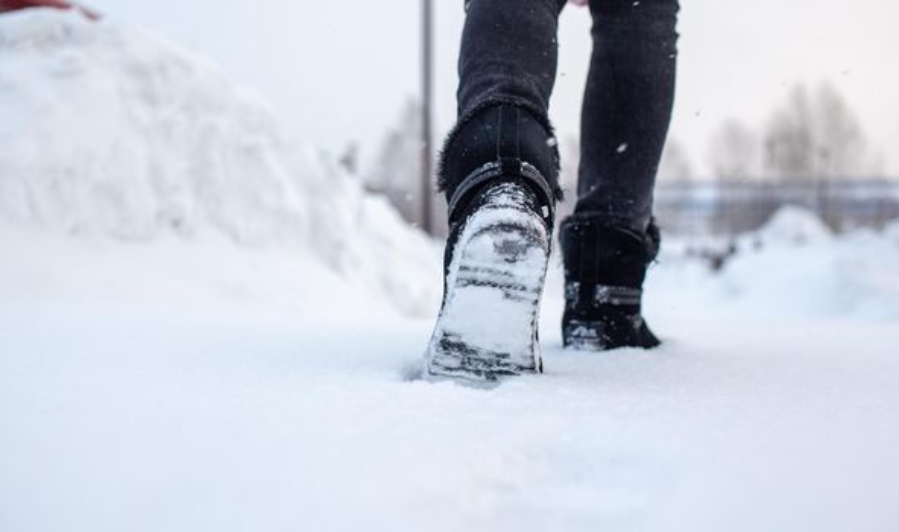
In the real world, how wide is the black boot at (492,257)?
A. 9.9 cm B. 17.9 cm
A
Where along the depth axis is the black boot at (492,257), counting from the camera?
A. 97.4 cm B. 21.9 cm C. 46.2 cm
A
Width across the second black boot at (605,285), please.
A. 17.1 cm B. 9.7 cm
B
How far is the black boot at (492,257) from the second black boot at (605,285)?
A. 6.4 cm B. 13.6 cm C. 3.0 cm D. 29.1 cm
D
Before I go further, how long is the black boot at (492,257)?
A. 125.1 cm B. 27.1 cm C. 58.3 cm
B
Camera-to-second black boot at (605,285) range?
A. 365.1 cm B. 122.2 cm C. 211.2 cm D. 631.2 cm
B
